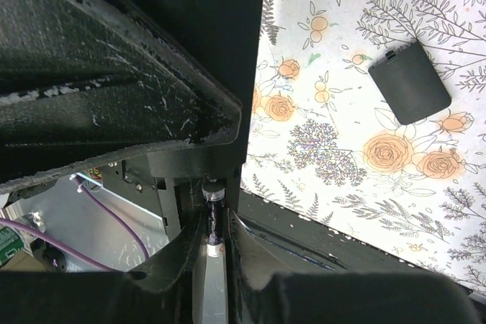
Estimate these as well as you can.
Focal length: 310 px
What distance along the pointing axis separates the jaws from the small black cover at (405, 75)? Measure in cm.
13.0cm.

Where does the small black cover sit, left or right, with respect to the gripper?
Right.

